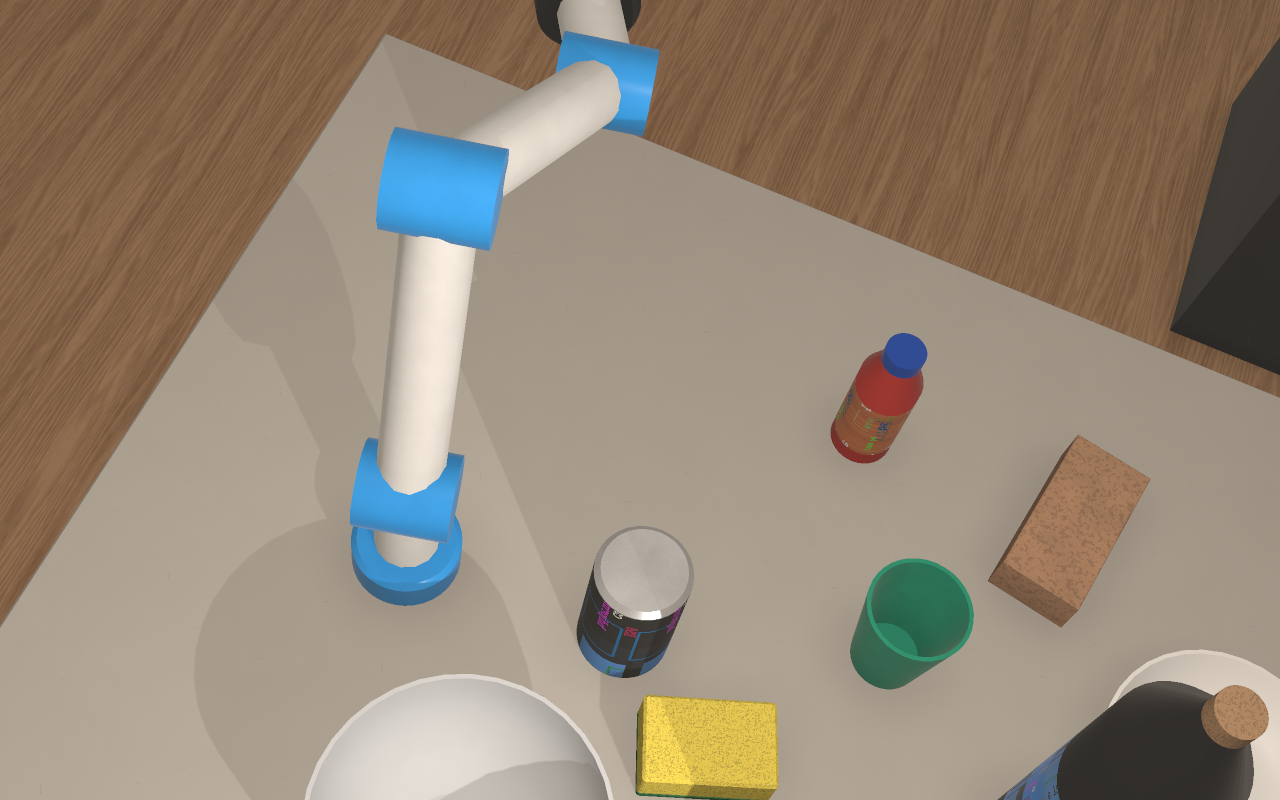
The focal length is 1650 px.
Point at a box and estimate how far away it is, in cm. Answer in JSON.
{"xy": [1069, 531], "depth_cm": 122.2}
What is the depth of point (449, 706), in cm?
108.9
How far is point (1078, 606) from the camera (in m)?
1.19
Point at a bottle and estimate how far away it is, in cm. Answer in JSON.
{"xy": [1157, 749], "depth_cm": 90.7}
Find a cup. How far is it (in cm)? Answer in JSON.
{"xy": [910, 622], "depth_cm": 119.3}
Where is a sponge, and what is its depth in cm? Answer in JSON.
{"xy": [706, 748], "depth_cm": 110.6}
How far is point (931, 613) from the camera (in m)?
1.17
